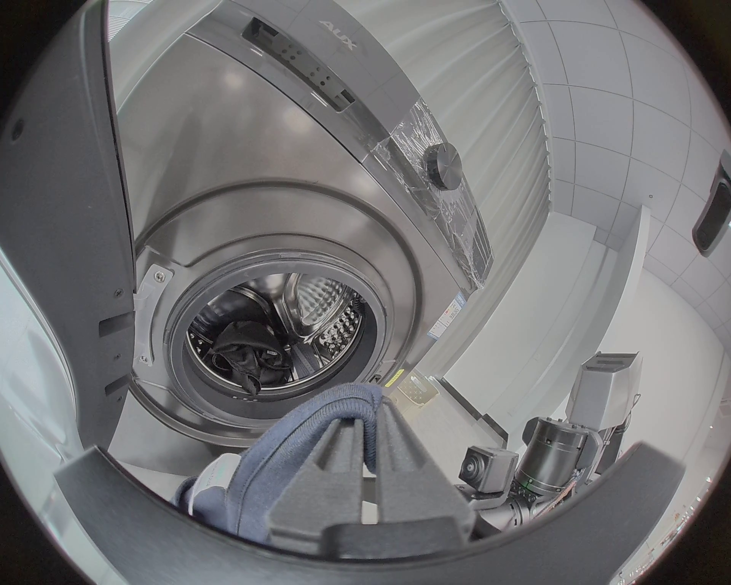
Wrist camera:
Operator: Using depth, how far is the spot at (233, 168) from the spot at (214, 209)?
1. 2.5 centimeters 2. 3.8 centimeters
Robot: 2.
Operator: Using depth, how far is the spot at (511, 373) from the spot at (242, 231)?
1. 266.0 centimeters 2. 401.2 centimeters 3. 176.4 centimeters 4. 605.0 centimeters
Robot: 1.
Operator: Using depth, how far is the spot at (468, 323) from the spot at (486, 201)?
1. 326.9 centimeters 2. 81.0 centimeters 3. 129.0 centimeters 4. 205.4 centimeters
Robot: 3.
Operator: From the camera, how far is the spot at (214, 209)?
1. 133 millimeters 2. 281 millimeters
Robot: 1.
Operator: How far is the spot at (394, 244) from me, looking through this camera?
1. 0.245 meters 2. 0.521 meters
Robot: 1.
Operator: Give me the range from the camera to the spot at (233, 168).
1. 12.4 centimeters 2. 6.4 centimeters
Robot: 1.
